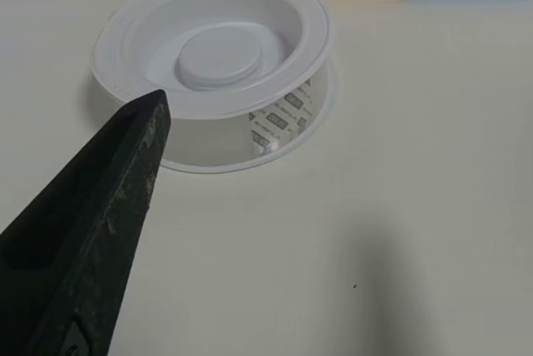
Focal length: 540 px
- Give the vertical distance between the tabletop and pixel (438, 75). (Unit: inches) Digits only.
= 0.0
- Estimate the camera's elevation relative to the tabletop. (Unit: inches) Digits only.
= 6.8
